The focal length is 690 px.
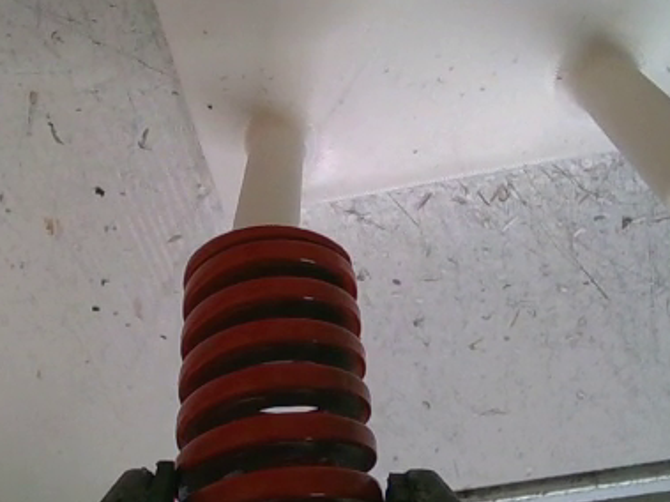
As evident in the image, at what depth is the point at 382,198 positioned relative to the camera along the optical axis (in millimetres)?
205

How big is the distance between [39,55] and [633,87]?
0.145 meters

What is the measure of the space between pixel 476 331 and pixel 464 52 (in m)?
0.099

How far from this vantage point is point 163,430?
0.258 meters

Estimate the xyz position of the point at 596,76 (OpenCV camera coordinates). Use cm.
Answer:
(5.9, -3.9, 16.1)

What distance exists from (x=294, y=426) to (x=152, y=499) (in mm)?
23

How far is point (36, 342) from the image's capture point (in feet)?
0.767

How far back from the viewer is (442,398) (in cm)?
24.9

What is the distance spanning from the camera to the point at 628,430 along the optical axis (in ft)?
0.844

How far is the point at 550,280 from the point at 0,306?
18.1 centimetres

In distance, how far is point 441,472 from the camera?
270mm

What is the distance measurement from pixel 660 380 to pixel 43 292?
0.212 meters

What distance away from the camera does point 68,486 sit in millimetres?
276

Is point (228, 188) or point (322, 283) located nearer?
point (322, 283)

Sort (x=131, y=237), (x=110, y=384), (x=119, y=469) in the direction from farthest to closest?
(x=119, y=469)
(x=110, y=384)
(x=131, y=237)

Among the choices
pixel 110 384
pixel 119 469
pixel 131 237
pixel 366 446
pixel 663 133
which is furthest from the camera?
pixel 119 469

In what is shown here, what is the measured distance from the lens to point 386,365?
0.239m

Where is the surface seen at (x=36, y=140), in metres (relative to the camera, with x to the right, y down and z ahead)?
(-0.086, -0.032, 0.193)

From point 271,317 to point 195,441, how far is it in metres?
0.022

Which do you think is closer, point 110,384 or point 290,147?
point 290,147

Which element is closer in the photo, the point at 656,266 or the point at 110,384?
the point at 656,266

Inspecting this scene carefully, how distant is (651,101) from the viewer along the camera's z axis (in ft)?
0.460

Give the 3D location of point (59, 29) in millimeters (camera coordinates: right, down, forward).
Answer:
(-72, -58, 176)
